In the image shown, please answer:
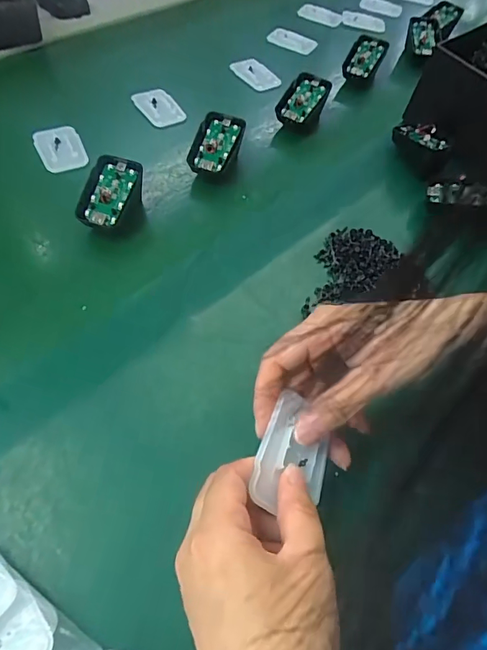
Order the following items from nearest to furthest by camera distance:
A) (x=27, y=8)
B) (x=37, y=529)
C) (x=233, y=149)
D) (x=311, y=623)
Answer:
1. (x=311, y=623)
2. (x=37, y=529)
3. (x=233, y=149)
4. (x=27, y=8)

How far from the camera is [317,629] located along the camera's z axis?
15.7 cm

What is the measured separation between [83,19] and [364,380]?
63.4 centimetres

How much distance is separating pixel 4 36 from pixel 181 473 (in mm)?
547

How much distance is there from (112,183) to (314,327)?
0.251m

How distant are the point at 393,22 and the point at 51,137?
62.1 centimetres

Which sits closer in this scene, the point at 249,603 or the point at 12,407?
the point at 249,603

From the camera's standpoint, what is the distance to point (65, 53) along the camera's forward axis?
55.1 cm

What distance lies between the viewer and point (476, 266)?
1.429 feet

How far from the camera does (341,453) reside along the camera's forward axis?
0.255 meters

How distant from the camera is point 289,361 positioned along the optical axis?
0.245 meters

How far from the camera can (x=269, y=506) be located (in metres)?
0.215

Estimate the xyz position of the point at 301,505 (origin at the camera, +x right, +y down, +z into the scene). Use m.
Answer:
(0.028, 0.086, 0.202)

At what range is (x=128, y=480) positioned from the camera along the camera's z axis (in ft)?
0.937

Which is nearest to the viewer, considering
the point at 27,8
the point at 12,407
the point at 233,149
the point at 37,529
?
the point at 37,529

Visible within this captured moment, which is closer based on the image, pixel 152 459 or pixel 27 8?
pixel 152 459

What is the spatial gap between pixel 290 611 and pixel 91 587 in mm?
142

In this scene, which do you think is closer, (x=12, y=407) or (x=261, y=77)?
(x=12, y=407)

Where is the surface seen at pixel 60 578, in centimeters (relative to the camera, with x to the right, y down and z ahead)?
(-10.4, 14.4, 24.2)

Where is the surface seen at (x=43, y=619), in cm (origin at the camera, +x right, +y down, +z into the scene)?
(-10.4, 15.3, 22.1)

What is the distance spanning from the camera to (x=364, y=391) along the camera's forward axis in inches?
9.06

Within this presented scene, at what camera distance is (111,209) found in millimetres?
375

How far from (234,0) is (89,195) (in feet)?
1.633
